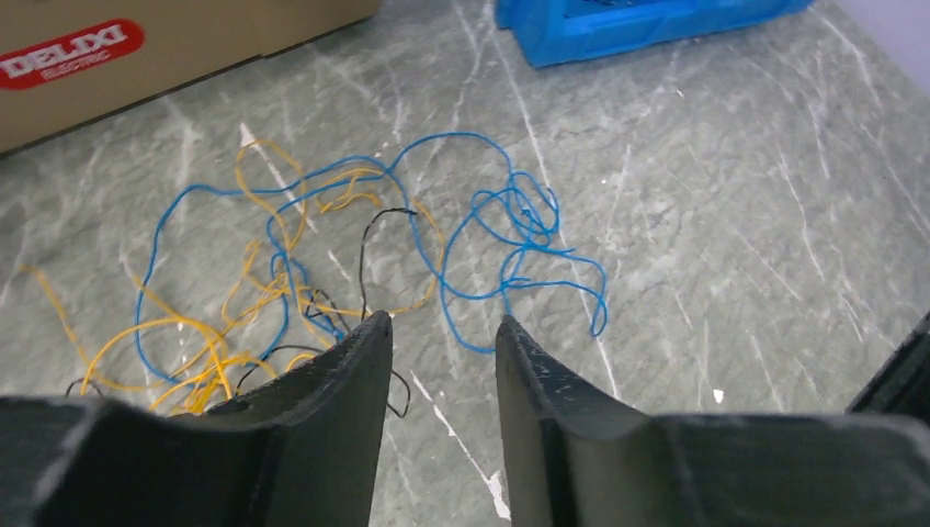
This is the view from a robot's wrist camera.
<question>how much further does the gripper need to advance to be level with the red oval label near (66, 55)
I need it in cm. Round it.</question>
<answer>17 centimetres ahead.</answer>
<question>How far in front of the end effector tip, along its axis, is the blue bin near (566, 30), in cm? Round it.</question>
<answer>About 28 centimetres, forward only.</answer>
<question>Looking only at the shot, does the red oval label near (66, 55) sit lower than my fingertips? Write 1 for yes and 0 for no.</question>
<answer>0.</answer>
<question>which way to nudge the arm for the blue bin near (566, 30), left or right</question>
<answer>For the blue bin near (566, 30), it's right.</answer>
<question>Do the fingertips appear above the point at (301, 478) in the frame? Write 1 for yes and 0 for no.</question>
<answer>1.</answer>
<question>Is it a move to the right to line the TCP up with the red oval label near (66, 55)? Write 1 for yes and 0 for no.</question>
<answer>0</answer>
